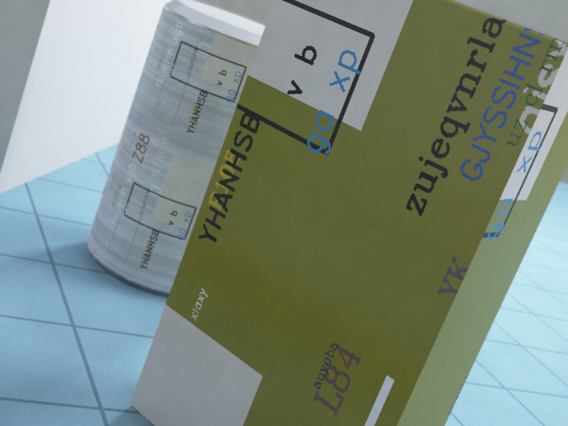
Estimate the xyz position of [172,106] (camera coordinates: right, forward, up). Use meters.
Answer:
(-0.046, 0.366, 0.044)

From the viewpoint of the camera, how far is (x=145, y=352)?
0.337 metres

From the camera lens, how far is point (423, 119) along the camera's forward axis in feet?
0.762

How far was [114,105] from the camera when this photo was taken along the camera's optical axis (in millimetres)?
565

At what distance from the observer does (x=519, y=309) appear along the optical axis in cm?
58.0

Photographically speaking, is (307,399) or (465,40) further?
(307,399)

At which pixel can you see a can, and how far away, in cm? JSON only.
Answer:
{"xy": [171, 143], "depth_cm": 36.8}

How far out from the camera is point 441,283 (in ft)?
0.753

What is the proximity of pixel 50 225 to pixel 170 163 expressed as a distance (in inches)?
3.41

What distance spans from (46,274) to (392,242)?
0.185 meters

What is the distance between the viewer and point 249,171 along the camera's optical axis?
266 mm

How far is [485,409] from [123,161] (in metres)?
0.197

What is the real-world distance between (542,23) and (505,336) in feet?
11.744

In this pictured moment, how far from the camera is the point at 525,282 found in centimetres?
65.3

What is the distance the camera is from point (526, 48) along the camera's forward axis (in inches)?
8.49

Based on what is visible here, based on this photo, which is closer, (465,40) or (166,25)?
(465,40)

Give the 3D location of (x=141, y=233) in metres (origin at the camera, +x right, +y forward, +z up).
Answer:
(-0.061, 0.379, -0.009)

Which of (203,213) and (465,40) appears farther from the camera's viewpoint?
(203,213)
